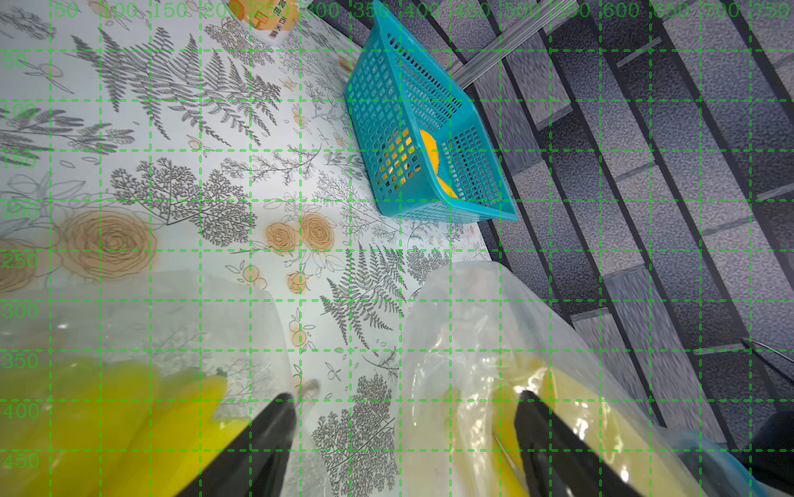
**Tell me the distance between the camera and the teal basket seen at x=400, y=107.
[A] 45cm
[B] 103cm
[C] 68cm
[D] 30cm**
[D] 30cm

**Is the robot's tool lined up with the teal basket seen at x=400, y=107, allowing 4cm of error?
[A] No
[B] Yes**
[A] No

